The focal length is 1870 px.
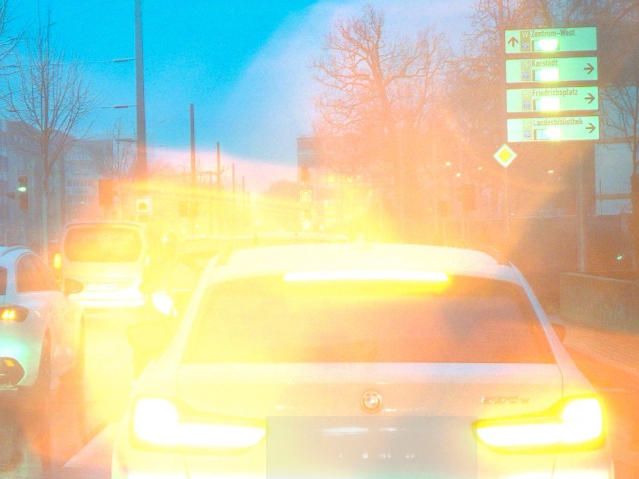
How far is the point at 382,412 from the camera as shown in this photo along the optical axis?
20.0ft

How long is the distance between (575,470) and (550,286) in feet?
2.00

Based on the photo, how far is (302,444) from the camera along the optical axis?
20.1 feet

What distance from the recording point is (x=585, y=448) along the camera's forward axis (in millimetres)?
6165

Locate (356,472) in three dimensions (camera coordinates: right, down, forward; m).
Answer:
(0.12, 0.76, 6.12)

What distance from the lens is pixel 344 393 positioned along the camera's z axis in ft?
20.0

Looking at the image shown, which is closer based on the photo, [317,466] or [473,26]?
[317,466]

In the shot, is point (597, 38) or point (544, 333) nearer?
point (544, 333)

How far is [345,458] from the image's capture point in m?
6.13

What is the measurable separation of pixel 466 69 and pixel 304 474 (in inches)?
1194

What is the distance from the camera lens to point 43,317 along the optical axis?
633 inches

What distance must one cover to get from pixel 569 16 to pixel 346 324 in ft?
124

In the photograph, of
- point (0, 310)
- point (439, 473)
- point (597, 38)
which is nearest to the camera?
point (439, 473)

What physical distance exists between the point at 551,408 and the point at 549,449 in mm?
135

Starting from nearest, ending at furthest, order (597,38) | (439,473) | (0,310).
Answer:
(439,473), (0,310), (597,38)

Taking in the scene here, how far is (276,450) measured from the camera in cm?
613

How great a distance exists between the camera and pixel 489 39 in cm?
3589

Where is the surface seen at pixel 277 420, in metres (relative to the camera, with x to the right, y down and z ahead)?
(-0.14, 0.59, 6.10)

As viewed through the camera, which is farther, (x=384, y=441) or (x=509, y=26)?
(x=509, y=26)

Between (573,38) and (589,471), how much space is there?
3025cm

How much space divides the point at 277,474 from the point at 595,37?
99.8 ft

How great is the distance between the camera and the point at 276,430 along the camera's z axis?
6.11m

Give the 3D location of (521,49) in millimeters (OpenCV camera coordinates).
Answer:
(3882, -3612, 35906)
